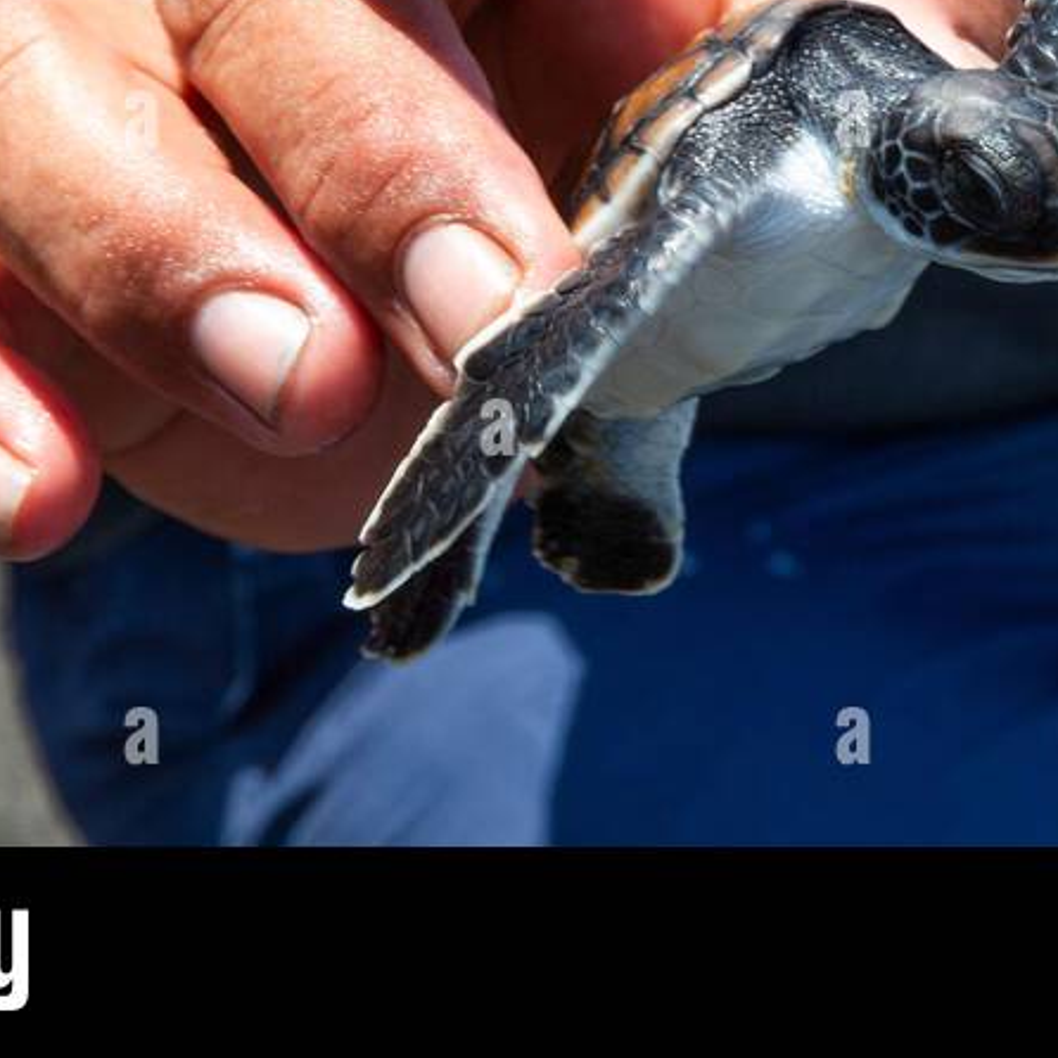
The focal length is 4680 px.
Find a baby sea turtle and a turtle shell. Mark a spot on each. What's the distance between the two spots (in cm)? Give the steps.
Baby sea turtle: at (800, 219), depth ≈ 32.9 cm
Turtle shell: at (670, 115), depth ≈ 32.3 cm
Offset across the image ≈ 1.1 cm
Depth offset = 32.9 - 32.3 = 0.6 cm
Distance = √(offset across the image² + depth offset²) = √(1.1² + 0.6²) = 1.3 cm
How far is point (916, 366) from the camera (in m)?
0.477
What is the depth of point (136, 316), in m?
0.309
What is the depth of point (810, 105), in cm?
32.3
